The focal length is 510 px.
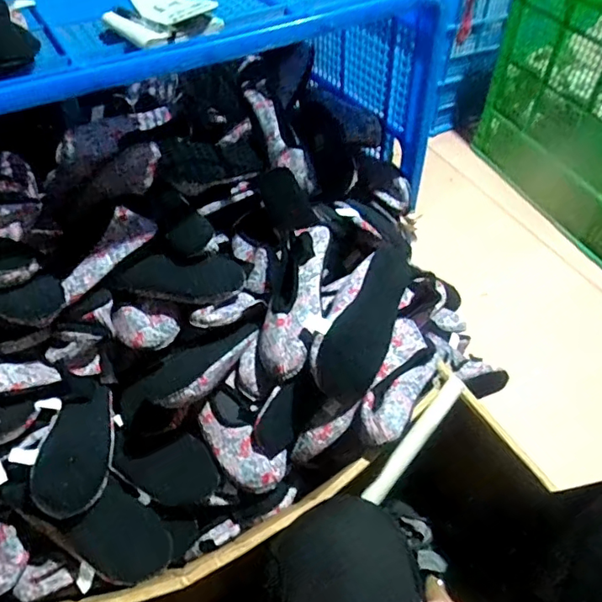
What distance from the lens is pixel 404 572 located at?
1.609 ft

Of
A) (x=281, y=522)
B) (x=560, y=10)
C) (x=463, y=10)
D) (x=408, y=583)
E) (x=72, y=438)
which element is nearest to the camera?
(x=408, y=583)

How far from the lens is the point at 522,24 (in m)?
1.697

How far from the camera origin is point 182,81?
3.112ft

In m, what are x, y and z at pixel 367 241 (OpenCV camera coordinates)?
(0.116, -0.104, 0.899)

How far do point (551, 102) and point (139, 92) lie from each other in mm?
1402

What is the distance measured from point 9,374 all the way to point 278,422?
36.5cm

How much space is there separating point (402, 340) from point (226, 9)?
0.561 m

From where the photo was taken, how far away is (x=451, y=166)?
1.923 m

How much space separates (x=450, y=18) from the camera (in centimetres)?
178.5

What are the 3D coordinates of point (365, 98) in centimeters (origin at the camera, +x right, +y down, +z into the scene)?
(13.0, -41.0, 104.1)

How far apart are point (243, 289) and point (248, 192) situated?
22.2 cm

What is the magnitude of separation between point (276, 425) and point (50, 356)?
13.17 inches

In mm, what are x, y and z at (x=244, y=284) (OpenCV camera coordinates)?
(-89, -26, 803)

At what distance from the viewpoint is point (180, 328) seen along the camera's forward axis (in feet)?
2.532

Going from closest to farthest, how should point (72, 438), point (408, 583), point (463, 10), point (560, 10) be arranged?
point (408, 583), point (72, 438), point (560, 10), point (463, 10)

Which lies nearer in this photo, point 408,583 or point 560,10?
point 408,583

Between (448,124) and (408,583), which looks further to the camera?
(448,124)

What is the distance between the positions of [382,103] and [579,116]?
3.140ft

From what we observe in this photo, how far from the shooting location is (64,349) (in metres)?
0.728

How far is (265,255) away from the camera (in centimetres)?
79.8

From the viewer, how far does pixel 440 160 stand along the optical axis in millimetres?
1954

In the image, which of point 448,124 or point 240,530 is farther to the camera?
point 448,124
